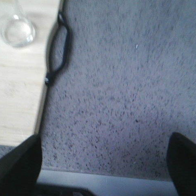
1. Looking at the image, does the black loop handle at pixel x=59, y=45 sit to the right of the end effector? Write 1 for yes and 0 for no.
0
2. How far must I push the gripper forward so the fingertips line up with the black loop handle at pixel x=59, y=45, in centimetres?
20.7
